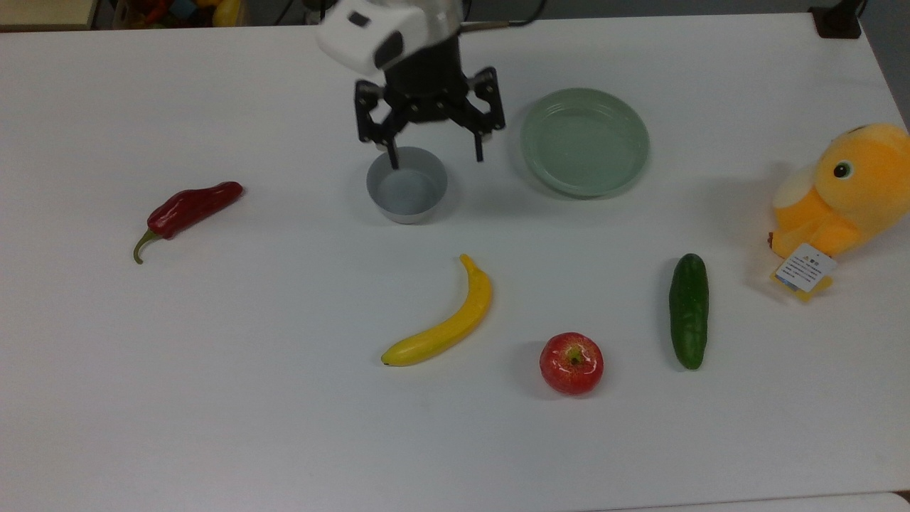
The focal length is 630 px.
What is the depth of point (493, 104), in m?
0.62
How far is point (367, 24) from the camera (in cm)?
50.8
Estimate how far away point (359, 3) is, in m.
0.52
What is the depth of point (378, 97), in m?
0.62
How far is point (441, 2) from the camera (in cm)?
51.5
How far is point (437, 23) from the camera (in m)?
0.53
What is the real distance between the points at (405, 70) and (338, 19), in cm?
7.4
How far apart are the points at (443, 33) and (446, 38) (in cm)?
2.4
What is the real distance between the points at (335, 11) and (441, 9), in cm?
8.8
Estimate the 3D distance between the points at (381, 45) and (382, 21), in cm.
1.8
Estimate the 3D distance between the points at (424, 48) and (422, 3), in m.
0.05
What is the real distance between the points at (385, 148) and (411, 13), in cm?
19.0
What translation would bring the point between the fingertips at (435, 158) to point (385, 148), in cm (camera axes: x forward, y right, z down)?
-2.2, -5.2, -0.8
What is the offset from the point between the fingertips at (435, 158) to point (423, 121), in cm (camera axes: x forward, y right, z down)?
-5.3, -1.1, -2.9
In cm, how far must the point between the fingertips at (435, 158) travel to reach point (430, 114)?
7.2
